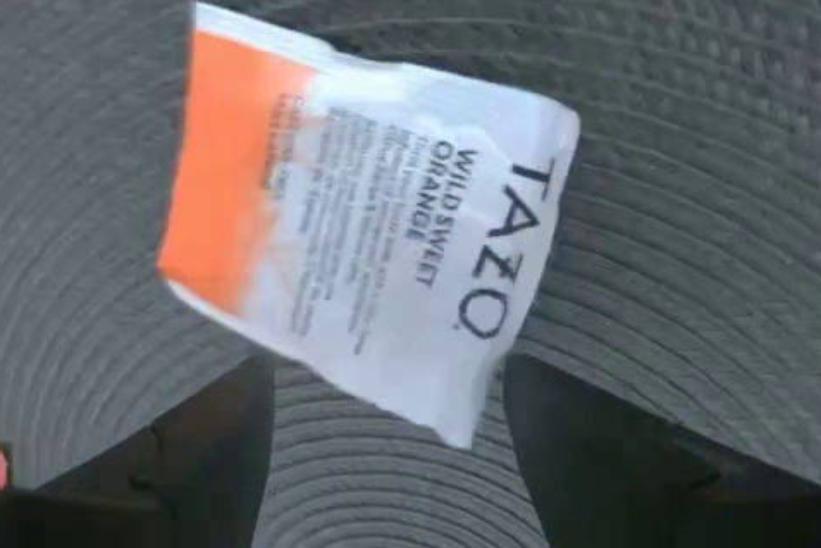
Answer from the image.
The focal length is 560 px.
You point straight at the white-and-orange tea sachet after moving 0.6 centimeters left and 2.9 centimeters up.
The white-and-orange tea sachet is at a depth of 10.4 centimeters.
